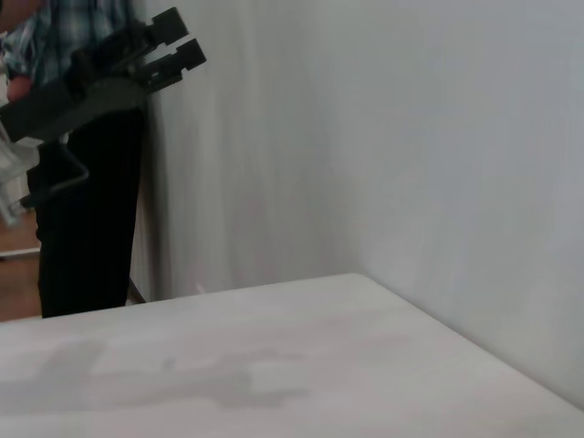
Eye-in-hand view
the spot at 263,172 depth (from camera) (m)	1.133
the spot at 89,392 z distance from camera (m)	0.524
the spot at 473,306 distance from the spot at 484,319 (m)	0.020
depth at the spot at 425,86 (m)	0.681
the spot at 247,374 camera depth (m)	0.564
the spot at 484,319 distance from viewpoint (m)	0.636
